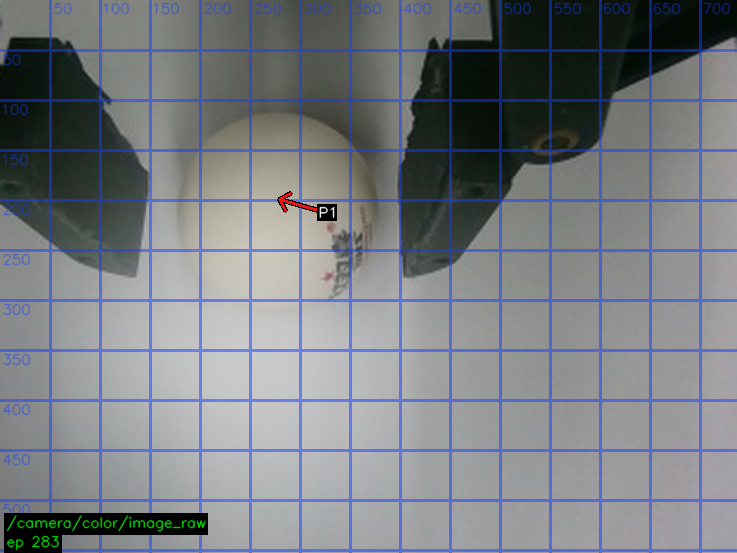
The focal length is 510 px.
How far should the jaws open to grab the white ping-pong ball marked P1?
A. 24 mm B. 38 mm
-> B. 38 mm
